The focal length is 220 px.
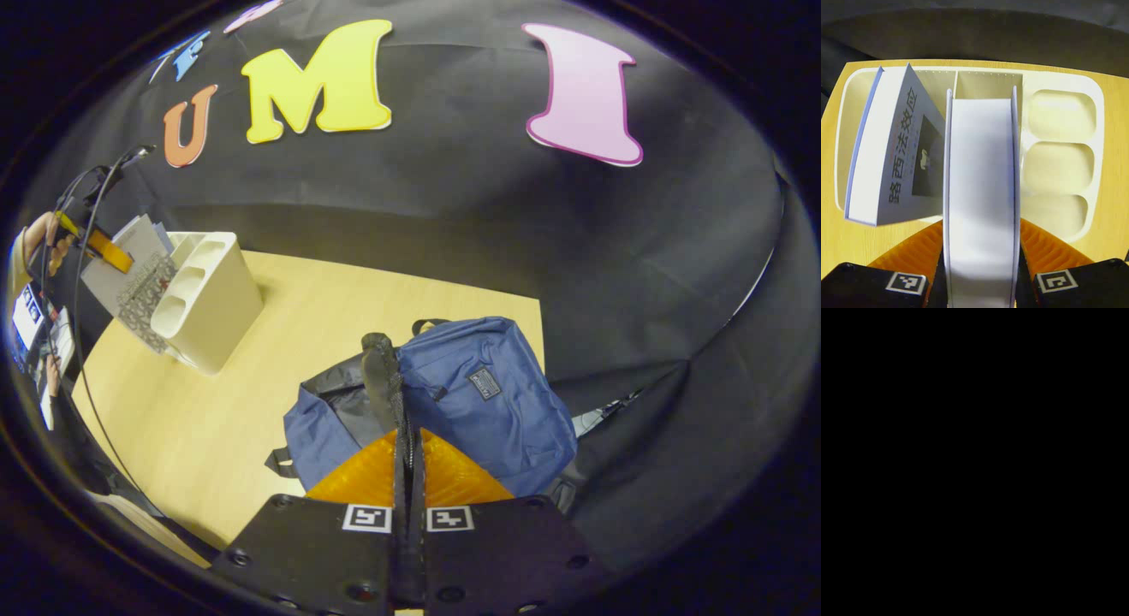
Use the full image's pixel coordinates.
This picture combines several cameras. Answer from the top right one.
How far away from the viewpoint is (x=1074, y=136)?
24.8 centimetres

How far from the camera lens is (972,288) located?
9.2 cm

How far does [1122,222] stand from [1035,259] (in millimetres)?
443

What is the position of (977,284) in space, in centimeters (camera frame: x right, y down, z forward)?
(0.0, 7.9, 9.3)

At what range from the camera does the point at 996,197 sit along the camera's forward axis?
112mm

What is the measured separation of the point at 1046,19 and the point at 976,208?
13.00 inches

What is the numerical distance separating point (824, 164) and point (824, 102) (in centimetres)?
34.6

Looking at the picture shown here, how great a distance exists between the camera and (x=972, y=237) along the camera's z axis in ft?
0.346

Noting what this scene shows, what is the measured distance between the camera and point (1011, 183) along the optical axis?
0.114 metres

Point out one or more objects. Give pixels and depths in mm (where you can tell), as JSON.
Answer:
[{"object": "book", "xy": [982, 201], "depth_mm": 112}, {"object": "shelf", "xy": [1060, 94]}]

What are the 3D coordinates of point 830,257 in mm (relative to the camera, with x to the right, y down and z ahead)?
(-377, 325, 396)

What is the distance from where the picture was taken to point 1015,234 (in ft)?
0.337

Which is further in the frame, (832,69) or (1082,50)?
(832,69)

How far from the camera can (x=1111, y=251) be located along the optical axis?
36.6 cm

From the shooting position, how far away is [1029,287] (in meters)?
0.068

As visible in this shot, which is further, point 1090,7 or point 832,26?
point 832,26

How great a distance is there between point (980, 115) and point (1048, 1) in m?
0.264

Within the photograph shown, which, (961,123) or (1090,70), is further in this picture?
(1090,70)
